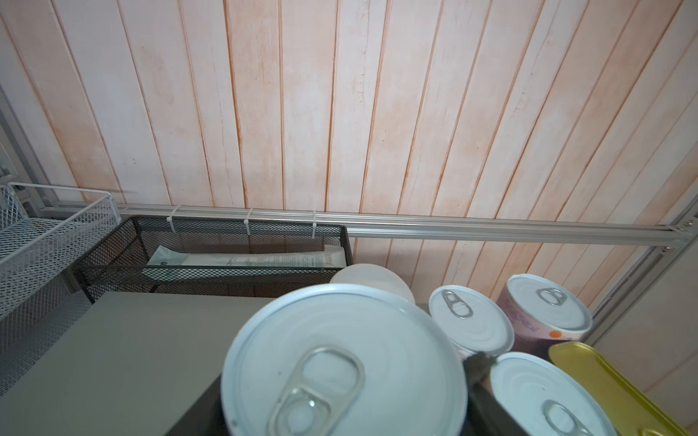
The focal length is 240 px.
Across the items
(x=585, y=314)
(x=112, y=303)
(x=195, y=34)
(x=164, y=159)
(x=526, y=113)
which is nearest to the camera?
(x=585, y=314)

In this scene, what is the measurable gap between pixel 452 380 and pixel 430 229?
402 mm

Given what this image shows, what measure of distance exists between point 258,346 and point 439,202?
45.0 centimetres

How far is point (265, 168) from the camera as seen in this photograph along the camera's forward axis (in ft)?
1.322

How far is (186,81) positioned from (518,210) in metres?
0.610

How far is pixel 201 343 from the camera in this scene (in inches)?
9.86

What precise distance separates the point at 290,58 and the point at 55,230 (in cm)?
33.0

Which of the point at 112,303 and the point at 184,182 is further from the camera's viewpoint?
the point at 184,182

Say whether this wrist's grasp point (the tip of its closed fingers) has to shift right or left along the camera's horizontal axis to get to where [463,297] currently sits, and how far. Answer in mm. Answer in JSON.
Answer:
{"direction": "right", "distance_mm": 126}

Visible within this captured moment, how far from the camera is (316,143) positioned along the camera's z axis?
39.4 centimetres

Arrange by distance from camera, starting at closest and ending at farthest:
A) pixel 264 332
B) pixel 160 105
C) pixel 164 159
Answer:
pixel 264 332 → pixel 160 105 → pixel 164 159

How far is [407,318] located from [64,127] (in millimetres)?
503

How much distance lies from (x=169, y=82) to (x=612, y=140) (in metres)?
0.727

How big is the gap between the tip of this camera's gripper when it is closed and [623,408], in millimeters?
252

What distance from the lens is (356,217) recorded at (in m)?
0.435

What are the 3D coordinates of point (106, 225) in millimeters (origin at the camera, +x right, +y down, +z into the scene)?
(-317, 1, 329)

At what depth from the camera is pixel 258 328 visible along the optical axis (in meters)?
0.089

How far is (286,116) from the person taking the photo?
14.54 inches

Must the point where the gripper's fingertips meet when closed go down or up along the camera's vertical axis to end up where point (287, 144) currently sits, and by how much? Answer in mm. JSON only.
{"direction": "up", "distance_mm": 170}

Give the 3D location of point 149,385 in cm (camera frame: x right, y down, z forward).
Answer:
(-17.0, 13.3, 21.6)

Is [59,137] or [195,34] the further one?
[59,137]

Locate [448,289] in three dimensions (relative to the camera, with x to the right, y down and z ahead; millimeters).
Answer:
(113, 65, 260)

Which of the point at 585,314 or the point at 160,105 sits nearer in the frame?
the point at 585,314

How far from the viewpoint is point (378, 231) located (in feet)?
1.439

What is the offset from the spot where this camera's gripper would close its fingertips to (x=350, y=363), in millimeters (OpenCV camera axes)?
(4, -8, -13)

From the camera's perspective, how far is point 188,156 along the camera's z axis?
0.379 meters

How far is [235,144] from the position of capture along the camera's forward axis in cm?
38.0
